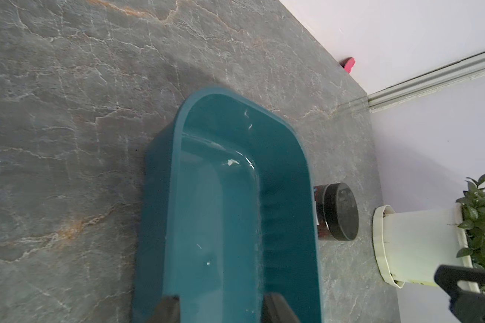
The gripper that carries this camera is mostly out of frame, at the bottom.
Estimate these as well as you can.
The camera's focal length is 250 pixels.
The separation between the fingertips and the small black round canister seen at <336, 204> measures 9.9 inches.
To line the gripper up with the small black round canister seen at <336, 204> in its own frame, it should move 5.7 inches right and 3.4 inches down.
